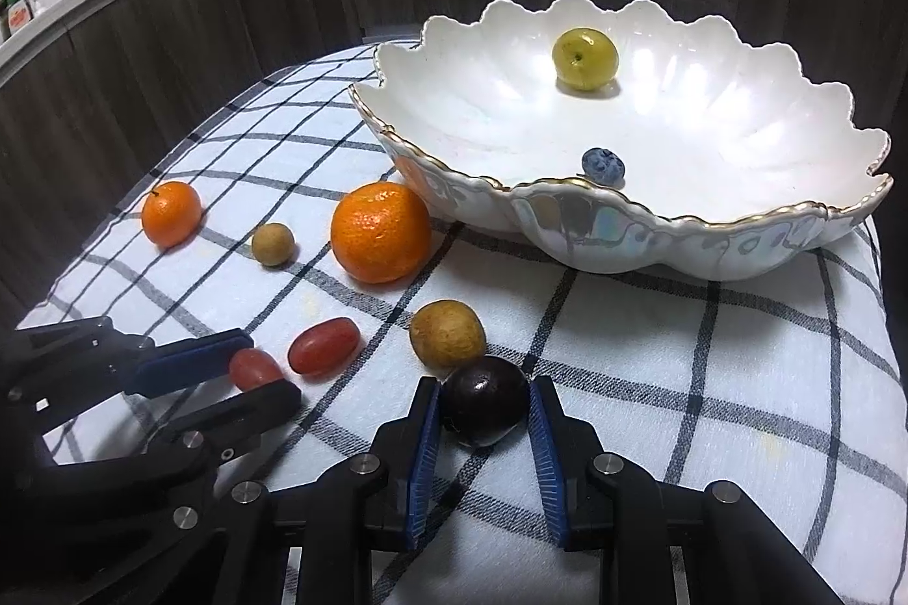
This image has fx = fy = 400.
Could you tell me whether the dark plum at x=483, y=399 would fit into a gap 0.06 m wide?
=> Yes
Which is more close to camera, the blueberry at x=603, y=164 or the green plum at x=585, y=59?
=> The blueberry
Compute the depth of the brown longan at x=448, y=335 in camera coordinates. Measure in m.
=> 0.128 m
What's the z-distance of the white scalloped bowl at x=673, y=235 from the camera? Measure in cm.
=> 9.9 cm
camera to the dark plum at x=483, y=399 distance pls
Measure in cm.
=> 11.0 cm
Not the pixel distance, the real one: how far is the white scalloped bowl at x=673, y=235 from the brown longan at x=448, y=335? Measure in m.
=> 0.075 m
